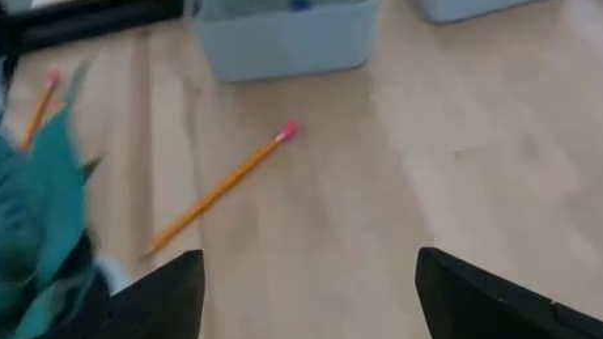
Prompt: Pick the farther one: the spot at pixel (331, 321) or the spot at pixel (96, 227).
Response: I'd go with the spot at pixel (96, 227).

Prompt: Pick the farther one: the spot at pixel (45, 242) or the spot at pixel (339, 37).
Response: I'd go with the spot at pixel (339, 37).

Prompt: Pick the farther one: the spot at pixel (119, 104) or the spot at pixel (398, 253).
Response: I'd go with the spot at pixel (119, 104).

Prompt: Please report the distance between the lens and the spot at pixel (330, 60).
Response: Approximately 458mm.

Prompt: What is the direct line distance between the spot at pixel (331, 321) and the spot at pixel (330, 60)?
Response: Just about 270mm.

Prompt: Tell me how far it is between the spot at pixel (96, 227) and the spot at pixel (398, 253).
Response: About 272mm, straight-line.

